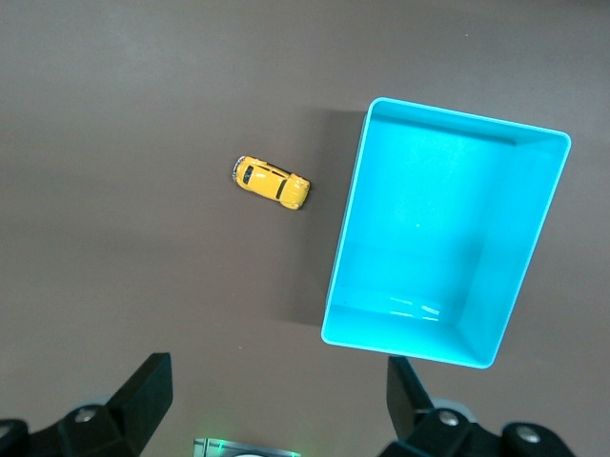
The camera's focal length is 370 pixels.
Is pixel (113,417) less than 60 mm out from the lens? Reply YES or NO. NO.
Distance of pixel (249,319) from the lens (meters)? Approximately 0.603 m.
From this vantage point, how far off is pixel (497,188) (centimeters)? Roughly 53.1 cm.
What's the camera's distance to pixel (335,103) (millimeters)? Close to 517 mm.
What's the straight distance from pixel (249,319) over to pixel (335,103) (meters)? roughly 0.362 m
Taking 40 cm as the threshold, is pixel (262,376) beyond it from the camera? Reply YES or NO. YES.
